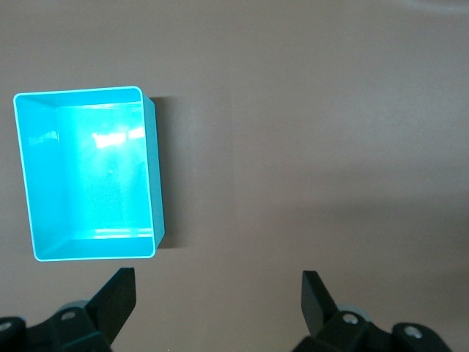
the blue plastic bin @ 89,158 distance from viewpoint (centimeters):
62.3
